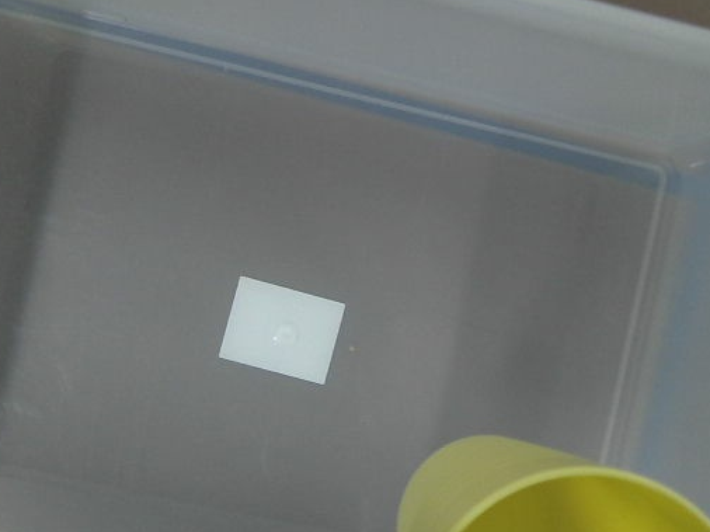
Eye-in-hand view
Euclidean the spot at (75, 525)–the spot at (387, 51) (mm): 226
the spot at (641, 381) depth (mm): 280
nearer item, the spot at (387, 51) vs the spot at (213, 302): spot at (387, 51)
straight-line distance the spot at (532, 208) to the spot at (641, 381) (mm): 88
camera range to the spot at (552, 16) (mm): 180
